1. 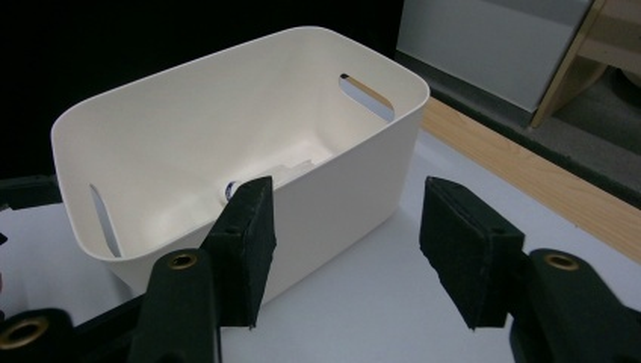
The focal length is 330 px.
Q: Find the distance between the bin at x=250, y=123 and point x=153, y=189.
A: Approximately 0.125m
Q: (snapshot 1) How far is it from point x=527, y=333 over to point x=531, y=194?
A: Approximately 0.387m
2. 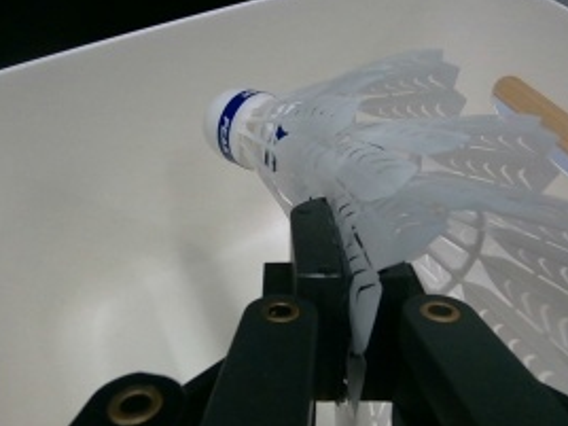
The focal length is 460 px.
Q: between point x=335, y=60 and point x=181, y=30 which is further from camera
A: Point x=335, y=60
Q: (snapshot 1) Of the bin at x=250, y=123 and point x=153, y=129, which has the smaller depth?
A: Point x=153, y=129
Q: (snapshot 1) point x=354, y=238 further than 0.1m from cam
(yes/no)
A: Yes
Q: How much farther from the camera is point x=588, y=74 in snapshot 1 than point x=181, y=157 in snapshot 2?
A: 1.149m
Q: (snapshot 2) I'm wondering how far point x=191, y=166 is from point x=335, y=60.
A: Approximately 0.092m
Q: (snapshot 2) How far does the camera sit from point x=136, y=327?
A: Approximately 0.257m
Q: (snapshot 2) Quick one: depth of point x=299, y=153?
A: Approximately 0.125m
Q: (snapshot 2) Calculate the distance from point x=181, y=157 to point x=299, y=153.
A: Approximately 0.124m
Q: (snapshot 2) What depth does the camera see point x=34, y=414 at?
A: Approximately 0.184m
